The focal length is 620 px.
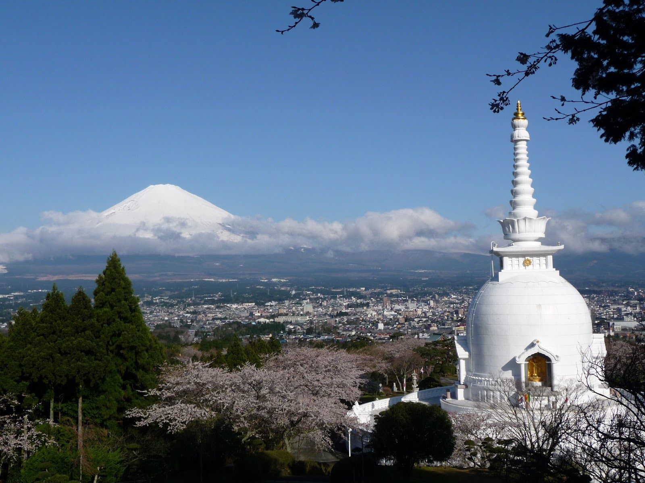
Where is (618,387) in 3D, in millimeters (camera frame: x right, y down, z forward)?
(4521, 2228, 9461)

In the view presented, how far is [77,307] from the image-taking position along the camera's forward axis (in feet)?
75.4

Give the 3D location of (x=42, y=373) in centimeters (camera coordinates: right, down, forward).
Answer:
(-943, 446, 2088)

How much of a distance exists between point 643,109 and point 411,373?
38083 millimetres

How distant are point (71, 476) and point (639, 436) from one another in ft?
47.5

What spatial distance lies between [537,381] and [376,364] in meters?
19.4

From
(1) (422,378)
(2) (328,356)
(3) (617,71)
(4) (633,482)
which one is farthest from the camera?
(1) (422,378)

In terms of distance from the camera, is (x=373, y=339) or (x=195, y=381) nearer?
(x=195, y=381)

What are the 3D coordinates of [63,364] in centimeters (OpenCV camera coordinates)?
(-890, 424, 2130)

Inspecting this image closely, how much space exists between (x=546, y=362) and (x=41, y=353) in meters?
18.0

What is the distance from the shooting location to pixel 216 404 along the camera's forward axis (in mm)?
23234

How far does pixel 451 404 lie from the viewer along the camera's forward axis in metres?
24.1

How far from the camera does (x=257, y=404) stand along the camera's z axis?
73.8 feet

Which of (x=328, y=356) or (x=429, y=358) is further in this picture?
(x=429, y=358)

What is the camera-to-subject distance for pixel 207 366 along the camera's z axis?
27.5 metres

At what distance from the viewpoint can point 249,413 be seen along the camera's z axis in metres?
22.7

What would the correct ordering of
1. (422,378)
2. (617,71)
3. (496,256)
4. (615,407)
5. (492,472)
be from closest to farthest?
1. (617,71)
2. (492,472)
3. (615,407)
4. (496,256)
5. (422,378)

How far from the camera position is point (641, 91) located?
26.3 ft

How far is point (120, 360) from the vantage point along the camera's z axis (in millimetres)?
24906

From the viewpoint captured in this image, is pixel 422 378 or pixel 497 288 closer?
pixel 497 288

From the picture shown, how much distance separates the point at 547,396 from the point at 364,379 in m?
17.4

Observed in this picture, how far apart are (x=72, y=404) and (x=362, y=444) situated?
35.7 ft

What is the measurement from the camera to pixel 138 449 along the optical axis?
67.4 ft
